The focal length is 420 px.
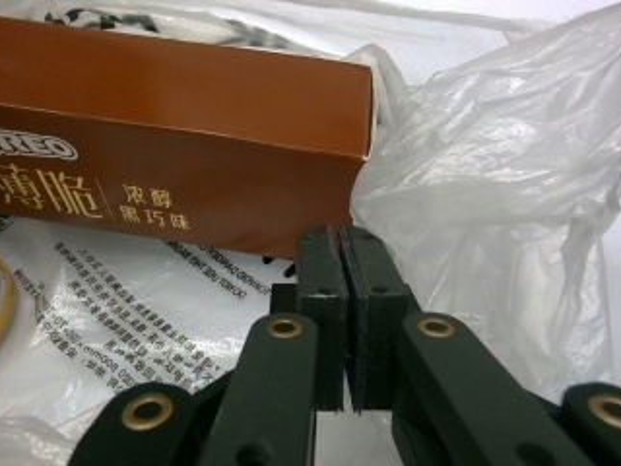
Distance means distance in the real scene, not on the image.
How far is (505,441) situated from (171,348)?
0.110 metres

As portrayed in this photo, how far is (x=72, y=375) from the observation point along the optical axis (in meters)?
0.132

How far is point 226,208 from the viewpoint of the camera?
0.126m

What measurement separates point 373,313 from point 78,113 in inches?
3.72

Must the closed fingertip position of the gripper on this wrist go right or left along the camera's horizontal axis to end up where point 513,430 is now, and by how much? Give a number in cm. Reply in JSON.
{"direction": "right", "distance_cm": 1.8}

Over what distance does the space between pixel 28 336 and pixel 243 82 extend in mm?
114

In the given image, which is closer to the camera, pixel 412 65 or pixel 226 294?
pixel 226 294

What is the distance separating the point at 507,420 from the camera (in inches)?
2.02

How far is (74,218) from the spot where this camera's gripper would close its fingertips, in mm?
93

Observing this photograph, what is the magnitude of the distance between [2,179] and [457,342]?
0.143 m

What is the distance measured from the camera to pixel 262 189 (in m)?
0.113

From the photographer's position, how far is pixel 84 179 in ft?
0.419

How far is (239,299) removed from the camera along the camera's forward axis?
0.144 meters

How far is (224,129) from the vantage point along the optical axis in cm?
11.2

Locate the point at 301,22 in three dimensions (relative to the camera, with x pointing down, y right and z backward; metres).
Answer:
(-0.131, -0.006, -0.261)

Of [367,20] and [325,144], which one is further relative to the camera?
[367,20]

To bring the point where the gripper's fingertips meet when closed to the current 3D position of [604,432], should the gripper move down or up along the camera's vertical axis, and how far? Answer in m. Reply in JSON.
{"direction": "down", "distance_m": 0.018}

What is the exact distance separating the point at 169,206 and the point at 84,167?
0.027 meters

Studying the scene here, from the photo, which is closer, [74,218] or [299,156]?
[299,156]

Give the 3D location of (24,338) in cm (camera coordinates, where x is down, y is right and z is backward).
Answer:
(3.6, -9.7, -14.0)

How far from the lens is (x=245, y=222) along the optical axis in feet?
0.383

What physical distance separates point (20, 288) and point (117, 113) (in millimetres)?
86

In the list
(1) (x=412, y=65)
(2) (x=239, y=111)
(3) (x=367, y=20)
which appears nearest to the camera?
(2) (x=239, y=111)

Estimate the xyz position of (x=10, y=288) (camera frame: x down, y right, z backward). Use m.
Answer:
(0.020, -0.106, -0.146)

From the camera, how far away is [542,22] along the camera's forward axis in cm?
24.9

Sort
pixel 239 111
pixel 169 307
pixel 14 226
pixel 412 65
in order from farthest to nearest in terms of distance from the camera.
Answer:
pixel 412 65 → pixel 14 226 → pixel 169 307 → pixel 239 111

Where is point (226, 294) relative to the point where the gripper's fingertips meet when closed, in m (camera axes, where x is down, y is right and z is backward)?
(0.015, -0.035, -0.033)
